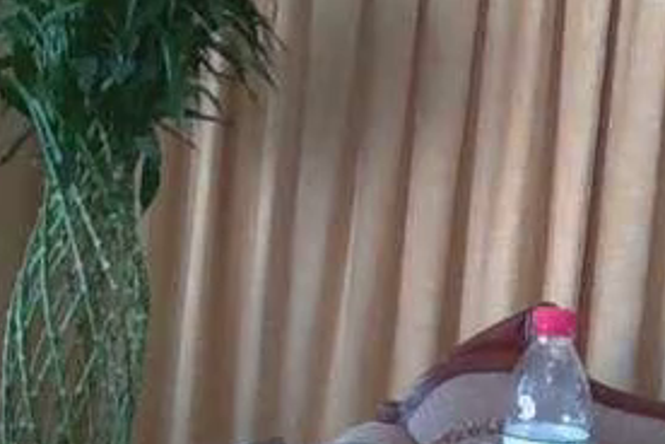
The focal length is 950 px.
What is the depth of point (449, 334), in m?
2.69
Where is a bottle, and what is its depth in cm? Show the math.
Position in the image: (548, 428)
Edges: (511, 419), (588, 427)
Span in the image = sqrt((588 - 511)^2 + (427 - 419)^2) = 77 px
Real span: about 5.5 cm
Depth = focal length * real span / span in the image = 950 * 5.5 / 77 = 67.9 cm
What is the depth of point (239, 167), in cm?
276.2
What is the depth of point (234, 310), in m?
2.78
